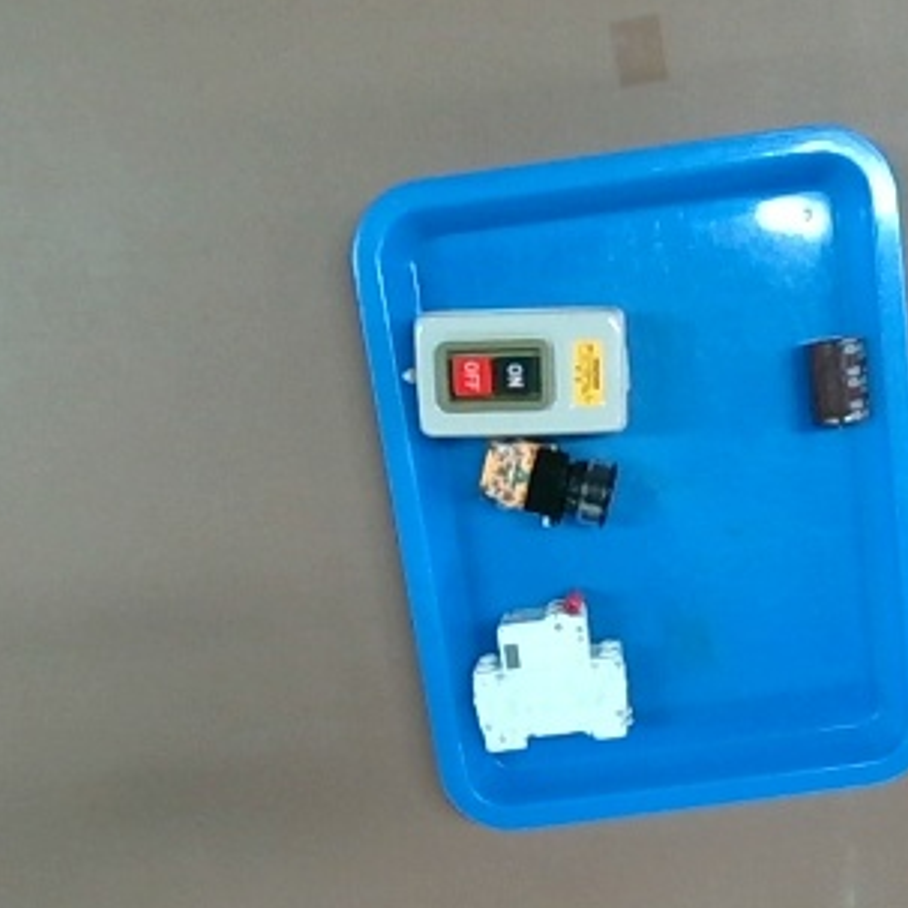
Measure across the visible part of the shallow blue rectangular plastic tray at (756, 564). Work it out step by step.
Physical size ≈ 33.1 cm
Opposite edges: (614, 156), (701, 804)
Size in the image = √((701 - 614)² + (804 - 156)²) = 654 px
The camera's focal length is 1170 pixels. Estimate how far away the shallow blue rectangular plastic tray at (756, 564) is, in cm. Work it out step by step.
Depth = focal length × physical size / size in the image = 1170 × 33.1 / 654 = 59.2 cm
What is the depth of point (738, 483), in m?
0.61
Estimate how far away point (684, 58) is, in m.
0.56
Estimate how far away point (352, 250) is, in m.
0.57
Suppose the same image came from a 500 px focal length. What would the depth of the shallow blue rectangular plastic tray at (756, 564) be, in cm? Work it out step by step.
Depth = focal length × physical size / size in the image = 500 × 33.1 / 654 = 25.3 cm
